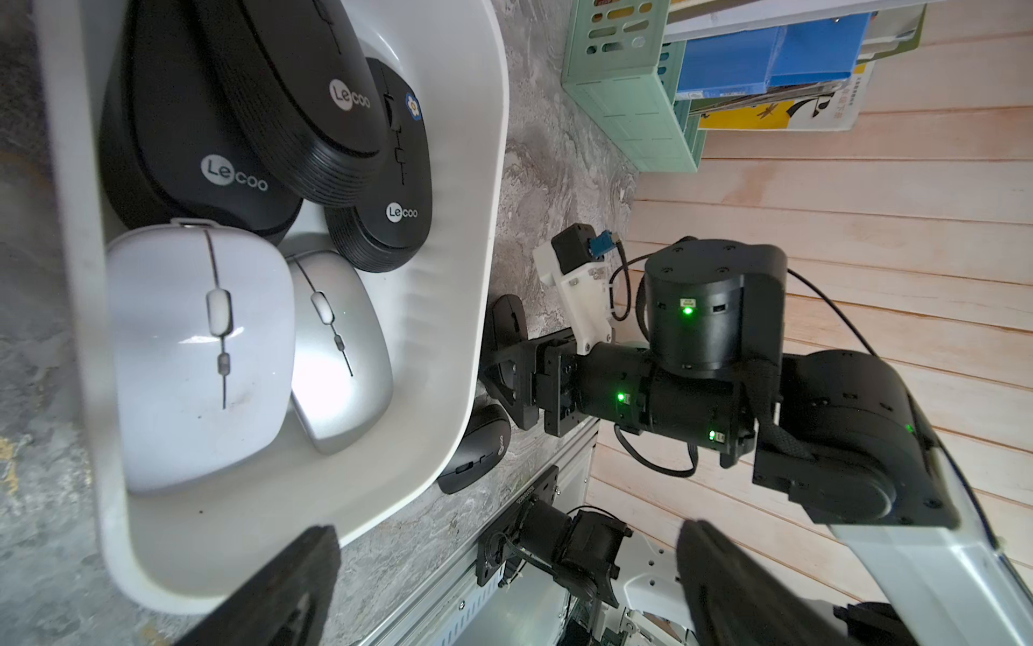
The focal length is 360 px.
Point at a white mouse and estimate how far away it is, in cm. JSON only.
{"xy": [199, 281], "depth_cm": 11.6}
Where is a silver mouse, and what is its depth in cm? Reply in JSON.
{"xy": [342, 382], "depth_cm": 19.2}
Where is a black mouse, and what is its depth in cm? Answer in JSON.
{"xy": [285, 50], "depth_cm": 11.9}
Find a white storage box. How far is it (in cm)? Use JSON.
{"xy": [184, 543], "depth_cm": 13.0}
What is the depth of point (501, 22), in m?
0.265
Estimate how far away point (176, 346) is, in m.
0.114
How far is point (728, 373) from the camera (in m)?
0.197
